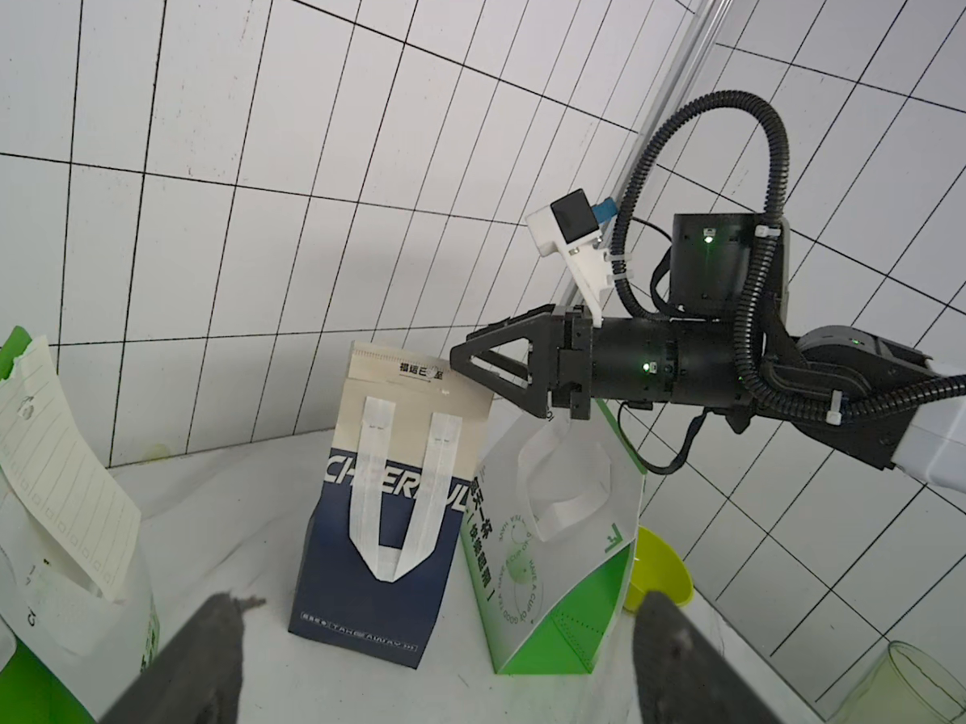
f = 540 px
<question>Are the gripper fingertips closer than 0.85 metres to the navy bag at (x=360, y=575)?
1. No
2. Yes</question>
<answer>2</answer>
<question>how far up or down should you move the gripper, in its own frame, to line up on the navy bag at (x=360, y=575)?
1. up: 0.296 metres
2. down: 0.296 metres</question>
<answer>2</answer>
